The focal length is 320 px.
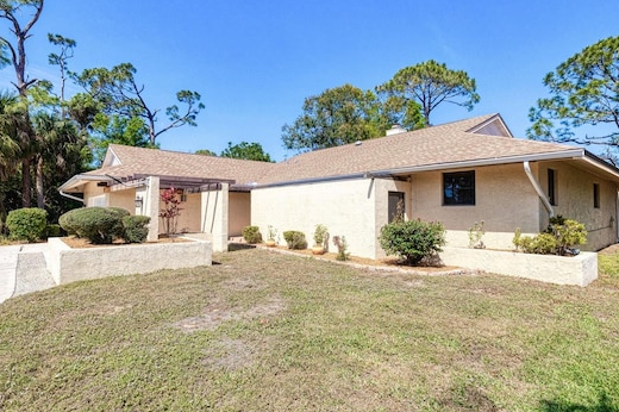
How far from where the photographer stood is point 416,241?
9461 millimetres

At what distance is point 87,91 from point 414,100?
32.5 metres

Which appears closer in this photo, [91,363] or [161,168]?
[91,363]

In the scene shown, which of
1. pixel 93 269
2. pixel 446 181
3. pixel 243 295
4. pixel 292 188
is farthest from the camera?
pixel 292 188

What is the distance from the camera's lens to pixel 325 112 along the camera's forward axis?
35.4 metres

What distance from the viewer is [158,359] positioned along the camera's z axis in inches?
160

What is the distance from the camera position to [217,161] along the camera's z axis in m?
20.3

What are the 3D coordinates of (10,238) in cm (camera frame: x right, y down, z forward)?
(-1579, 167, 1722)

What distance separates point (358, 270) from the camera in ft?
31.3

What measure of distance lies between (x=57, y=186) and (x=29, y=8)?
1450cm

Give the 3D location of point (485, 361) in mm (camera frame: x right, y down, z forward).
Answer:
(2171, 1902, 4031)

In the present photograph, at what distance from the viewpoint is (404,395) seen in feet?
10.9

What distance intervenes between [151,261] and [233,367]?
21.1 ft

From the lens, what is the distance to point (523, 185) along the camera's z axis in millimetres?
9471

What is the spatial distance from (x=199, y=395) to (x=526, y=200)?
9.89 m

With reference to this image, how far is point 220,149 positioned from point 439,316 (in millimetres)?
41024

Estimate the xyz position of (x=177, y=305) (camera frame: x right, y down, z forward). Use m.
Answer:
(-2.48, 1.86, 6.20)

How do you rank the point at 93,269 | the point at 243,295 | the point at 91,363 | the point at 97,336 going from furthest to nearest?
the point at 93,269, the point at 243,295, the point at 97,336, the point at 91,363

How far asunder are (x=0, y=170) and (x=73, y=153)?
446 centimetres

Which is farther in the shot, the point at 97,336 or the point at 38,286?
the point at 38,286

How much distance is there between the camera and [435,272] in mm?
8929

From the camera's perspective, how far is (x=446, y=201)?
11152mm
